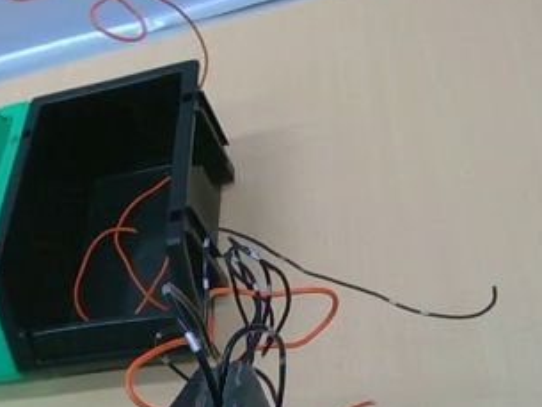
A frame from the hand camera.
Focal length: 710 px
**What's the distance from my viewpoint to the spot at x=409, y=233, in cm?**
41.5cm.

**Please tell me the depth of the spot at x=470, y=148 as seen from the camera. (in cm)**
44.2cm.

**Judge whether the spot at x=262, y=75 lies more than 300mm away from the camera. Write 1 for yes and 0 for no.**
1

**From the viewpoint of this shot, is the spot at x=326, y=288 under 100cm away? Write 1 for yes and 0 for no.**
1

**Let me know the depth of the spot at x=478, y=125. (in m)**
0.451m.

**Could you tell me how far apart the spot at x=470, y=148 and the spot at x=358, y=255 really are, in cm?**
9.9cm.

